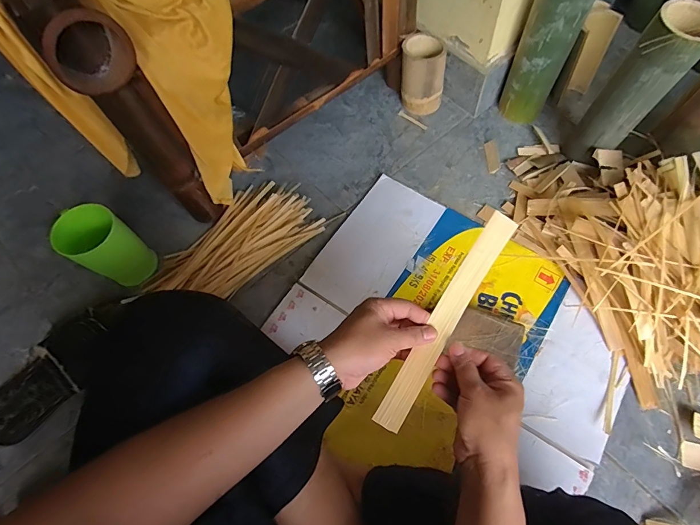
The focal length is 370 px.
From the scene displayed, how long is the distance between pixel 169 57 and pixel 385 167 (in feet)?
1.317

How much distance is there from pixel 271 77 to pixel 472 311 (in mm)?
498

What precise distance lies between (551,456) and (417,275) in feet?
1.133

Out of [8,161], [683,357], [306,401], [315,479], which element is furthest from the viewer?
[8,161]

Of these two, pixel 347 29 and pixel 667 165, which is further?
pixel 347 29

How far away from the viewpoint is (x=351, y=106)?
0.849m

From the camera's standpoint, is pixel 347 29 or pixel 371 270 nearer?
pixel 371 270

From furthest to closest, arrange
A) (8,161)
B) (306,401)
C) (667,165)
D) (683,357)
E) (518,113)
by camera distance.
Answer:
(8,161)
(518,113)
(667,165)
(683,357)
(306,401)

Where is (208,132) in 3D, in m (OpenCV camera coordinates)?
(-0.200, -0.184, 0.572)

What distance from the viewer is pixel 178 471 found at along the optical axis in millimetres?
312

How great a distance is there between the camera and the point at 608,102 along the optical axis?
1.953ft

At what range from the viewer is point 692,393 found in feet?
1.707

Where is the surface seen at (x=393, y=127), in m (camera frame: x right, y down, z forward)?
(0.097, -0.285, 0.808)

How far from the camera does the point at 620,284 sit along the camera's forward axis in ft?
1.770

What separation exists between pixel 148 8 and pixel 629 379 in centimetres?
82.6

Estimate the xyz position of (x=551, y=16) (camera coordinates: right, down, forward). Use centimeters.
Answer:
(33.4, -40.3, 61.0)

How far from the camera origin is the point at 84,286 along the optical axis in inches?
27.92

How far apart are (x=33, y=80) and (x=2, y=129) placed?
1.707 feet

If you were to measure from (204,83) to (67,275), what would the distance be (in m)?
0.450

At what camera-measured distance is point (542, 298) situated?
1.985ft

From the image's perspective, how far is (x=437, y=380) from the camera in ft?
1.348

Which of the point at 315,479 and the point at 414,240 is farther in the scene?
the point at 414,240

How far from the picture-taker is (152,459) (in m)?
0.309
